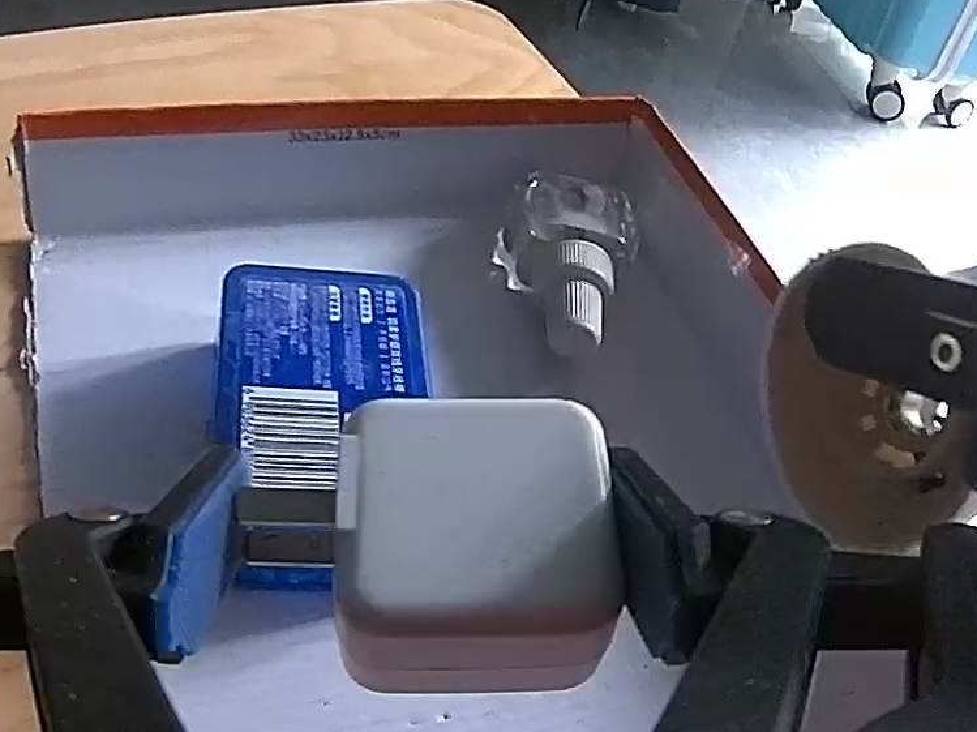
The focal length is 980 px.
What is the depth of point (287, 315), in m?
0.268
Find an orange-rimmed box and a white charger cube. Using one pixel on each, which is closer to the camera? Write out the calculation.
Orange-rimmed box: pixel (326, 118), depth ~ 32.5 cm
White charger cube: pixel (478, 538), depth ~ 12.5 cm
Compare the depths: 12.5 < 32.5
Answer: white charger cube
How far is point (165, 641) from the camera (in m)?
0.100
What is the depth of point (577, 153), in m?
0.359
